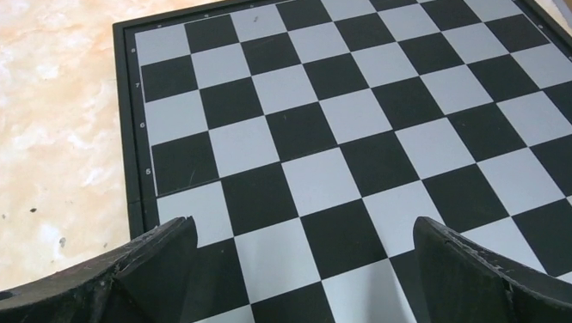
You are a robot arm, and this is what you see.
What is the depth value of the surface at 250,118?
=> 23.6 cm
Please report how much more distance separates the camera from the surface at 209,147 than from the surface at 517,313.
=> 15.5 cm
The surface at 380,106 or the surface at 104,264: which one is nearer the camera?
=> the surface at 104,264
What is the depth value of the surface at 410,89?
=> 24.1 cm
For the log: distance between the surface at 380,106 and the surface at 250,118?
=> 8.2 cm
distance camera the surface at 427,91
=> 23.9 cm
